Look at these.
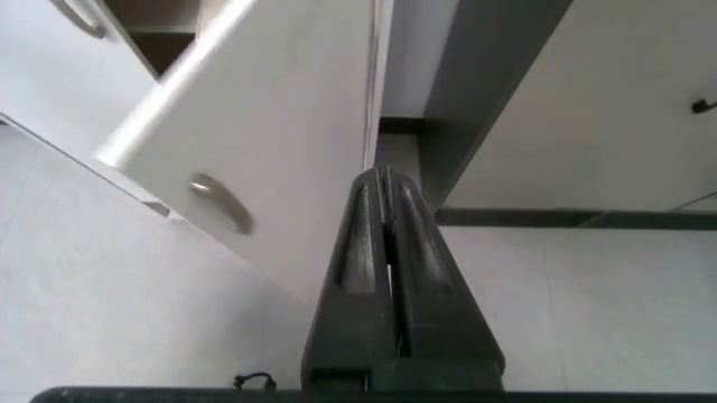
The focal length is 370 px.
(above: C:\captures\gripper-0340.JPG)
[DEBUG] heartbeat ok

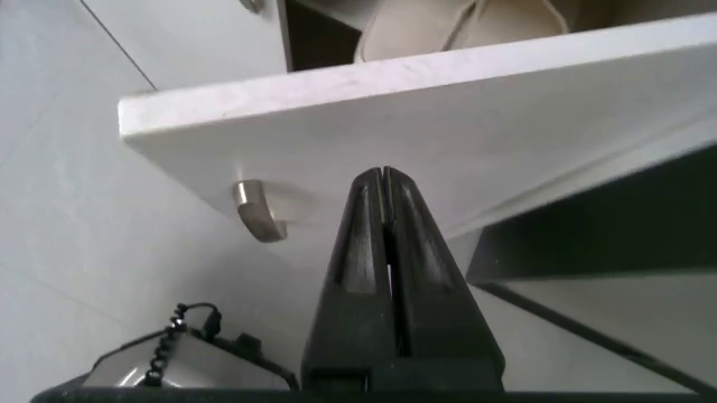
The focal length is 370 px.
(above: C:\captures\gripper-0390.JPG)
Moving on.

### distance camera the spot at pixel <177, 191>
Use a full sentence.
The distance between the lens and the spot at pixel <177, 191> is 39.0 inches.

